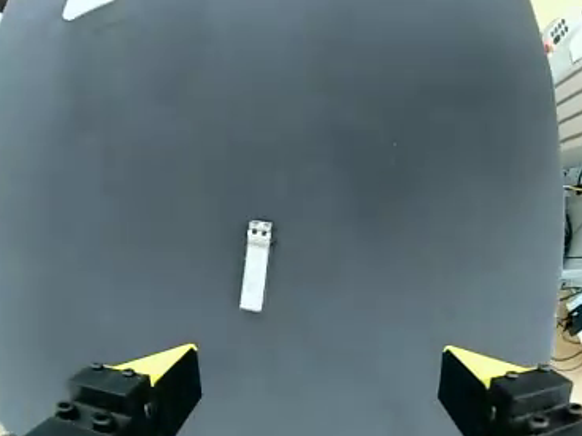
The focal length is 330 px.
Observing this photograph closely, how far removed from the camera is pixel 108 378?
6.7 cm

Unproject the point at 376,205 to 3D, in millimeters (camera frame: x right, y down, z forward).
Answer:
(53, -8, 202)

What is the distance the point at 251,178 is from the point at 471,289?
16.1cm

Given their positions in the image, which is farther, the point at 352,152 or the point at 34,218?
the point at 34,218

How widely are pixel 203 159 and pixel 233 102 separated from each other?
45 mm

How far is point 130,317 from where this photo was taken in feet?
0.76

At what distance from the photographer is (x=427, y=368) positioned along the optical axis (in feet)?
0.63

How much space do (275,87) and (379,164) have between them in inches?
3.46

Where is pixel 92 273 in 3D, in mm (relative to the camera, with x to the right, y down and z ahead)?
(-165, 44, 239)

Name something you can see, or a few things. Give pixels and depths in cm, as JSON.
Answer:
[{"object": "module", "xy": [257, 263], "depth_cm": 20.6}]

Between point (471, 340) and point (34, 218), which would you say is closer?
point (471, 340)

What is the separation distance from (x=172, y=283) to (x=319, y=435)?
0.15m

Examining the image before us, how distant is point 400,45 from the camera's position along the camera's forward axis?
202 mm

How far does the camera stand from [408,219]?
198 mm

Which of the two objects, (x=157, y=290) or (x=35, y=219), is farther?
(x=35, y=219)

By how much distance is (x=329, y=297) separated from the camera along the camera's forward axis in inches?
8.06

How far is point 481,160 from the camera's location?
190mm

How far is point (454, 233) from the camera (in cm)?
19.2
